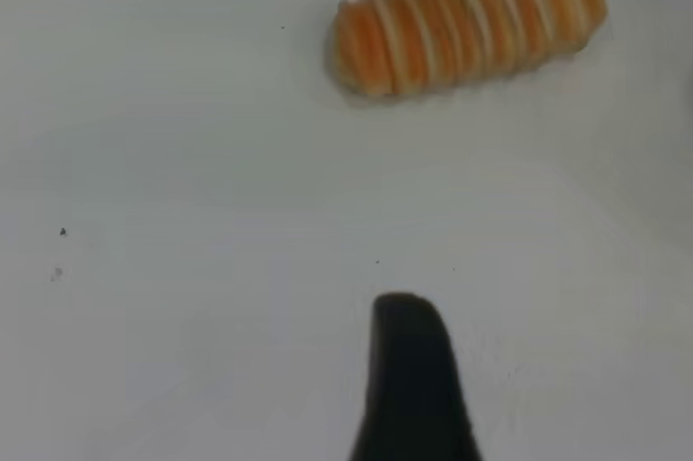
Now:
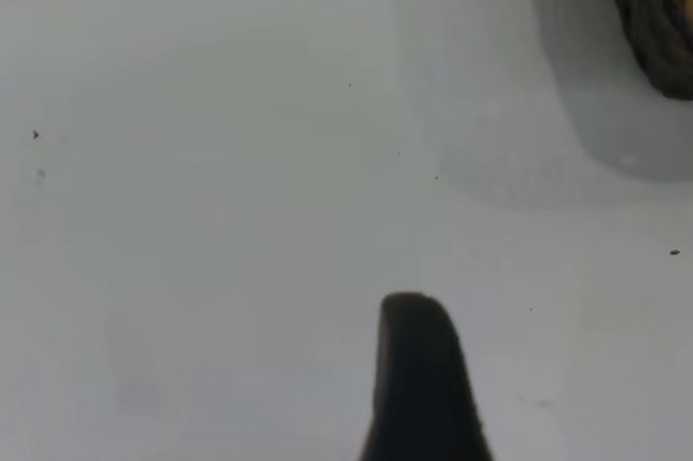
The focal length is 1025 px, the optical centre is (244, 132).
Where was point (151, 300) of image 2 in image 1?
[133, 427]
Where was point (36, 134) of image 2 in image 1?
[63, 232]
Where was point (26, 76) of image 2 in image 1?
[68, 171]
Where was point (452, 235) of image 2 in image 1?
hidden
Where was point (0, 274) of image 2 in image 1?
out of view
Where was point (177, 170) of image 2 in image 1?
[190, 301]
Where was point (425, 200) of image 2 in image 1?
hidden
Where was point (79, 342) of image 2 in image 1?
[51, 451]
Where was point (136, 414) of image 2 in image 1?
out of view
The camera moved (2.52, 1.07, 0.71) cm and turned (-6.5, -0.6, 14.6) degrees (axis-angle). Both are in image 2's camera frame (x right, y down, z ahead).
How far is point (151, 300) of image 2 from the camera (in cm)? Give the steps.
In image 1: (133, 427)
Lens distortion: small
Corrected for the turn = (133, 427) rotated by (6.5, 0.6, -14.6) degrees = (208, 322)
Shift in x = 208 - 151 = 57 px
Pixels from centre = 208 - 244 = -36 px
Depth = (focal length * move right - pixels from centre * move ahead) / shift = (1025 * 2.52 - (-36) * 0.71) / 57 = (2583 - (-25.56)) / 57 = 2608.56 / 57 = 45.8 cm
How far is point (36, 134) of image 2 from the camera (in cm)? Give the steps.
In image 1: (63, 232)
Lens distortion: small
Corrected for the turn = (63, 232) rotated by (6.5, 0.6, -14.6) degrees = (91, 157)
Shift in x = 91 - 36 = 55 px
Pixels from centre = 91 - 244 = -153 px
Depth = (focal length * move right - pixels from centre * move ahead) / shift = (1025 * 2.52 - (-153) * 0.71) / 55 = (2583 - (-108.63)) / 55 = 2691.63 / 55 = 48.9 cm
